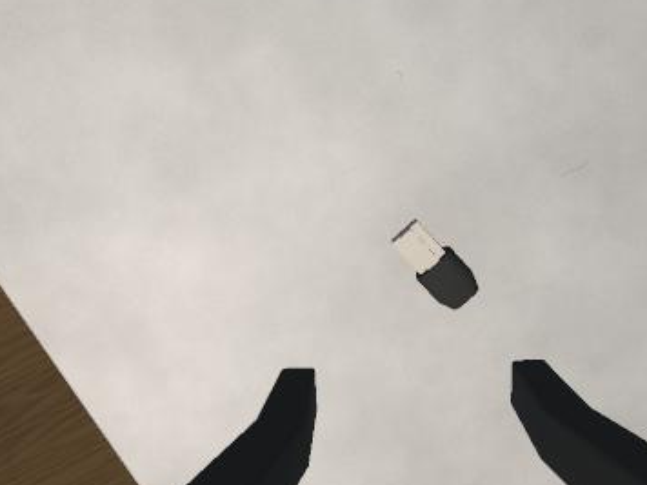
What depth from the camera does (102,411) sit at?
0.724 ft

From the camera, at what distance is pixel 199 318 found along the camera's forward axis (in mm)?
211

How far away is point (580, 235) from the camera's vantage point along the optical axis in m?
0.195

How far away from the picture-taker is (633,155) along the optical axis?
189mm

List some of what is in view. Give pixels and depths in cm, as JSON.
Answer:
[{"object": "plug", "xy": [437, 266], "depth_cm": 18.8}]

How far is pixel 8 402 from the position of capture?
1.206 metres

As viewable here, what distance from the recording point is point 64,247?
0.209m

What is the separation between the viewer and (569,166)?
0.627 ft
